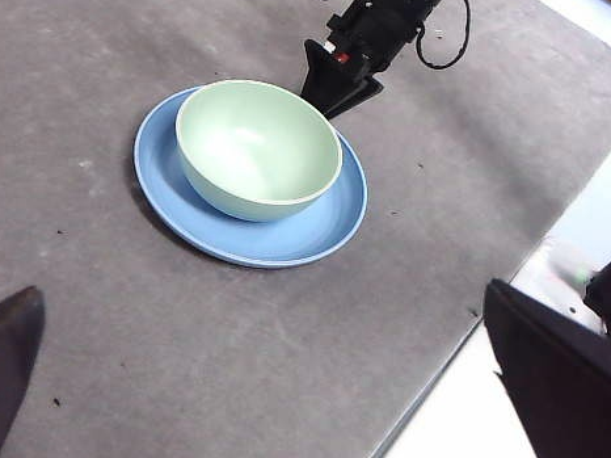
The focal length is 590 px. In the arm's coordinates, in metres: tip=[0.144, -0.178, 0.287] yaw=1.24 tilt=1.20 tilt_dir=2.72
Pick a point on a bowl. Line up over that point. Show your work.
Bowl: pixel (257, 147)
Spot straight below the gripper: below the picture
Error right in the picture ≈ 0.051 m
Error up in the picture ≈ 0.336 m
Picture right, in the arm's axes = (cos(yaw), sin(yaw)) = (cos(1.24), sin(1.24)) = (0.325, 0.946)
Picture up, in the arm's axes = (-sin(yaw), cos(yaw)) = (-0.946, 0.325)
Move = error right × picture right + error up × picture up = 0.051 × (0.325, 0.946) + 0.336 × (-0.946, 0.325) = (-0.301, 0.157) m
Goal = tip + move = (0.144, -0.178) + (-0.301, 0.157) = (-0.157, -0.021) m
Length of the move = √((-0.301)² + 0.157²) = 0.339 m
Lined up before moving (within 0.02 m)? 0.339 ≥ 0.02, so no
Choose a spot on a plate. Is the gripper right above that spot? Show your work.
Plate: pixel (172, 202)
Spot straight below the gripper: below the picture
Error right in the picture ≈ -0.018 m
Error up in the picture ≈ 0.252 m
Picture right, in the arm's axes = (cos(yaw), sin(yaw)) = (cos(1.24), sin(1.24)) = (0.325, 0.946)
Picture up, in the arm's axes = (-sin(yaw), cos(yaw)) = (-0.946, 0.325)
Move = error right × picture right + error up × picture up = -0.018 × (0.325, 0.946) + 0.252 × (-0.946, 0.325) = (-0.244, 0.065) m
Goal = tip + move = (0.144, -0.178) + (-0.244, 0.065) = (-0.100, -0.113) m
Length of the move = √((-0.244)² + 0.065²) = 0.253 m
Lined up (within 0.02 m)? 0.253 ≥ 0.02, so no
